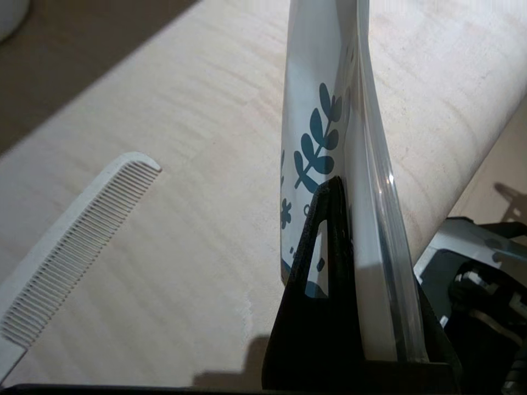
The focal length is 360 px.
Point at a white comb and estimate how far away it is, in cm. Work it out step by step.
Pixel: (70, 252)
Endpoints: (27, 255), (73, 289)
Apparent size = √((73 − 27)² + (289 − 255)²) = 57 px
Actual size ≈ 2.8 cm
Distance from the camera = focal length × actual size ÷ apparent size = 360 × 2.8 ÷ 57 = 17.7 cm
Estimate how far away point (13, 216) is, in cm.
17.6
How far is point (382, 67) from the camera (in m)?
0.221
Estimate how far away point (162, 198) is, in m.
0.182
